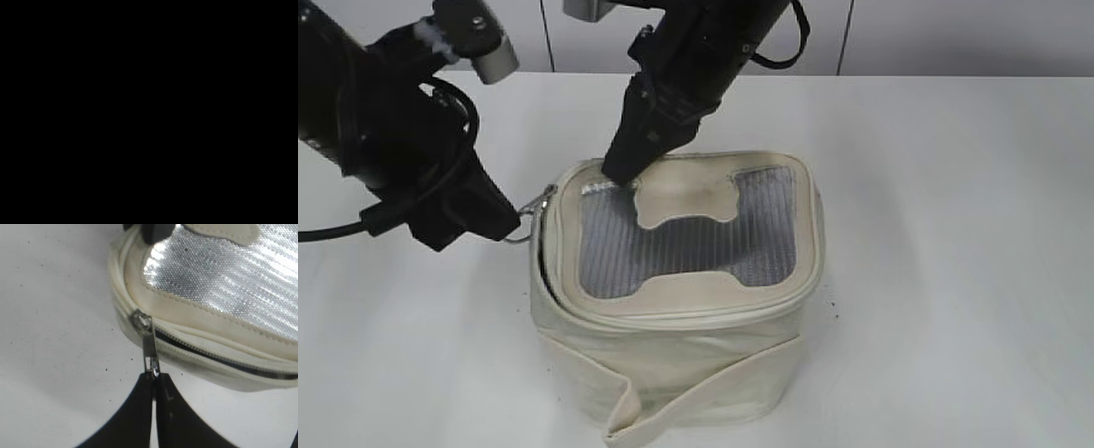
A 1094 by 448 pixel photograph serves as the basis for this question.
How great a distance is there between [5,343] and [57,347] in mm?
54

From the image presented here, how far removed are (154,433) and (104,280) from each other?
174 millimetres

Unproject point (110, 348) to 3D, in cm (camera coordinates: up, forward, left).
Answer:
(-2.2, 24.8, 4.2)

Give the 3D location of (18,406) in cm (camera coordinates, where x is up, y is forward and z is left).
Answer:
(-7.9, 23.6, 13.4)

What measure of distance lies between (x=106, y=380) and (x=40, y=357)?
7.3cm

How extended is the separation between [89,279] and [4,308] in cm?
9.6

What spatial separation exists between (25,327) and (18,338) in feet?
0.044

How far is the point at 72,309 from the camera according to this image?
9.88 inches

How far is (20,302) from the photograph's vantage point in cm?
24.9

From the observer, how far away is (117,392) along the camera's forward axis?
243 mm

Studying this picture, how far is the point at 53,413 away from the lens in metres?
0.237

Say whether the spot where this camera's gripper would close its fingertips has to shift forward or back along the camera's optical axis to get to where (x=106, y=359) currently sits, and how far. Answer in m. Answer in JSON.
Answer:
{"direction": "forward", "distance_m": 0.127}

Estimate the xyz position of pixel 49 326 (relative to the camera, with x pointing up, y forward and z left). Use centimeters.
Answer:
(0.2, 24.7, 10.6)

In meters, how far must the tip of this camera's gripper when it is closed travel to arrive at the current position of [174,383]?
0.133

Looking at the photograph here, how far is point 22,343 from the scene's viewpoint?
0.799 feet

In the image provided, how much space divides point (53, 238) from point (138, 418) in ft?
0.812

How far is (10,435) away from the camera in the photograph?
231mm

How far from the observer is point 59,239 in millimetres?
260

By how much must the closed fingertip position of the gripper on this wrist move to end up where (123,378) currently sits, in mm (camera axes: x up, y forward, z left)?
(-18, 125, 30)

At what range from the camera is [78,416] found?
9.36 inches

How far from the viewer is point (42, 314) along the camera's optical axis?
0.249 meters

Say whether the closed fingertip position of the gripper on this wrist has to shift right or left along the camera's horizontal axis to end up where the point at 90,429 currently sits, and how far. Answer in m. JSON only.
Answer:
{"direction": "left", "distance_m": 0.063}
